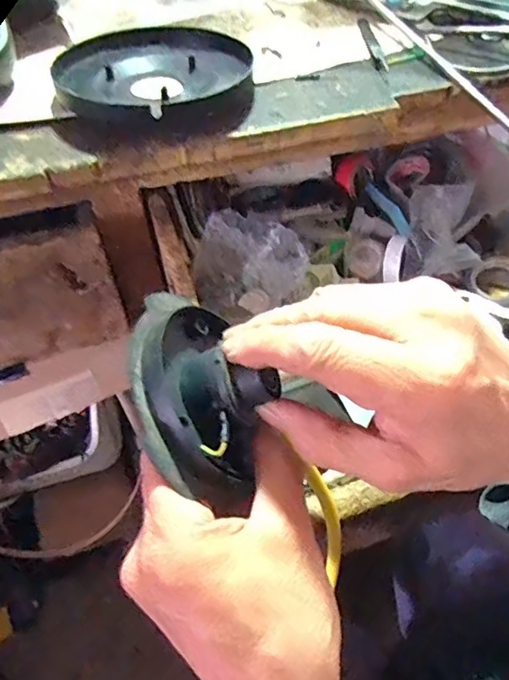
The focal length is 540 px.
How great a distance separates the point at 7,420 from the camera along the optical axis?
0.73m

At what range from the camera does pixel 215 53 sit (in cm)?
41.7

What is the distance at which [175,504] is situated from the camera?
0.689 ft

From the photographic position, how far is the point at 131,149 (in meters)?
0.36

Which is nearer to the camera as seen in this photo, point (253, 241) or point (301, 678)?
point (301, 678)

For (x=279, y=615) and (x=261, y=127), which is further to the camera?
(x=261, y=127)

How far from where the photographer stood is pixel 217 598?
0.20 metres

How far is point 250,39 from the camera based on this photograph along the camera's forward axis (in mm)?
439

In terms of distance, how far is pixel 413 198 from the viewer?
0.50 metres

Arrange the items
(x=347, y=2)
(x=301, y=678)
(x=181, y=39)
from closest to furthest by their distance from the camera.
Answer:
1. (x=301, y=678)
2. (x=181, y=39)
3. (x=347, y=2)

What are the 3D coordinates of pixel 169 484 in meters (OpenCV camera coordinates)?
(-0.034, 0.057, 0.215)

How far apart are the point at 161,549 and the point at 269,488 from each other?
54mm

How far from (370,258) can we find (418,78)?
159 mm

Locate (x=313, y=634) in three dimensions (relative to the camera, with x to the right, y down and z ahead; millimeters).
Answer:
(23, 113, 207)

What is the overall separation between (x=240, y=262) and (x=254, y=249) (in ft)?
0.07

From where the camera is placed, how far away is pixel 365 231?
0.51m

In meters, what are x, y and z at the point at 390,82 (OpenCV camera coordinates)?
(0.102, -0.193, 0.407)

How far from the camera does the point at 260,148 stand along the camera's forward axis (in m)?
0.38

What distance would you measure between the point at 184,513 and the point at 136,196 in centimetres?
31.0

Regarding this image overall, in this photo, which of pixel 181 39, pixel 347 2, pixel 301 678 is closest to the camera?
pixel 301 678

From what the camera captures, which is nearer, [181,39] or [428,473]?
[428,473]

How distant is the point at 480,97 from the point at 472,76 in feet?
0.09

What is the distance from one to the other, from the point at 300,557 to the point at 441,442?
2.86 inches
